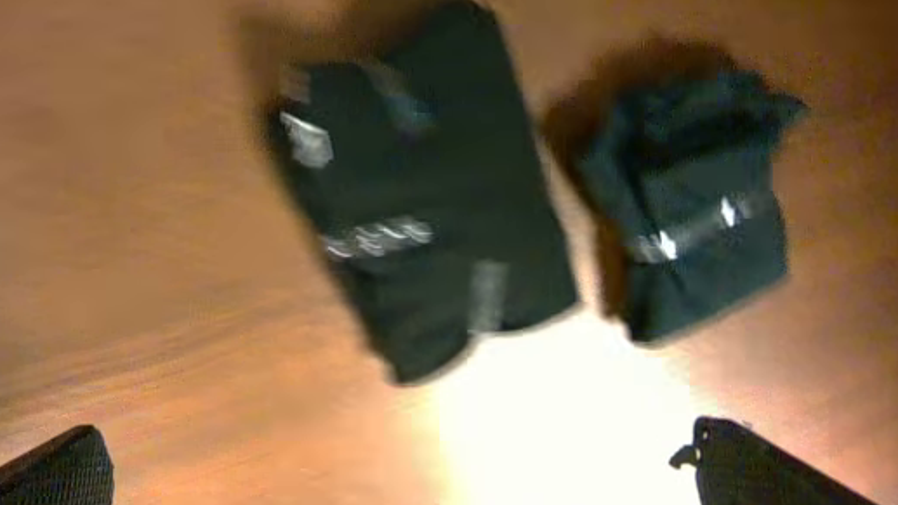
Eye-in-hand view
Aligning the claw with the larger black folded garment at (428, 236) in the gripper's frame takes 2.4 centimeters to the right and 4.5 centimeters down.
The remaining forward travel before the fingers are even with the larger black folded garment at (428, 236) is 20.1 centimeters.
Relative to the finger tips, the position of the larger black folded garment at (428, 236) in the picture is higher.
